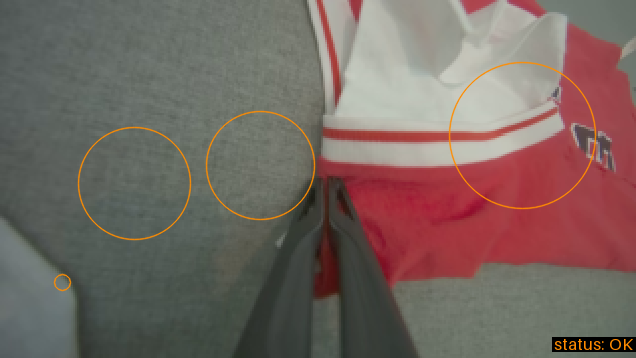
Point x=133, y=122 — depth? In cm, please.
7.8 cm

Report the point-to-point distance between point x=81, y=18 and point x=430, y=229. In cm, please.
15.5 cm

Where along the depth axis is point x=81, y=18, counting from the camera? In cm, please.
7.8 cm

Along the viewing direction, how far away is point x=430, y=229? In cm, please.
10.6 cm

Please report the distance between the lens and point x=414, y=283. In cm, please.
10.6 cm

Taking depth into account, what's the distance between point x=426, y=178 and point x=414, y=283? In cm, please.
4.7 cm

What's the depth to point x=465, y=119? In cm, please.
12.4 cm

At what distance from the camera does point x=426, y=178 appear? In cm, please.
10.5 cm

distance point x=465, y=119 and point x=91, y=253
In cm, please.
16.2 cm

